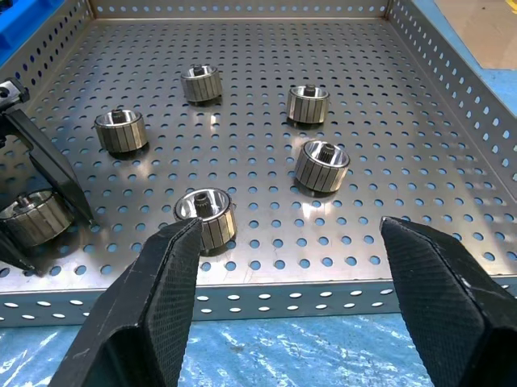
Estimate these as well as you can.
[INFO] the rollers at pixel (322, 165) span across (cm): 3
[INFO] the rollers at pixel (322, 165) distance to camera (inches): 8
